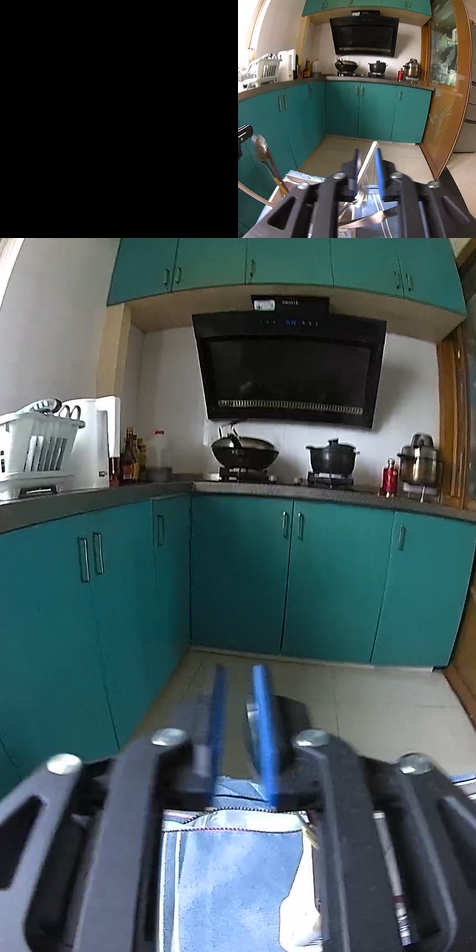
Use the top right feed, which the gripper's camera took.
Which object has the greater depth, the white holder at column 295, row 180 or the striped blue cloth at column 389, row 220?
striped blue cloth

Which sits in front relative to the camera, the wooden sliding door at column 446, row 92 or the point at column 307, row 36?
wooden sliding door at column 446, row 92

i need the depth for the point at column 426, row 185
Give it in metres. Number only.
0.064

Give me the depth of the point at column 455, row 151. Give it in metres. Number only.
1.221

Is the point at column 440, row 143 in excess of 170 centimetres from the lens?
nope

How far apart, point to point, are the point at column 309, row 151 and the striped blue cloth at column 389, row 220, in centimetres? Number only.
109.1

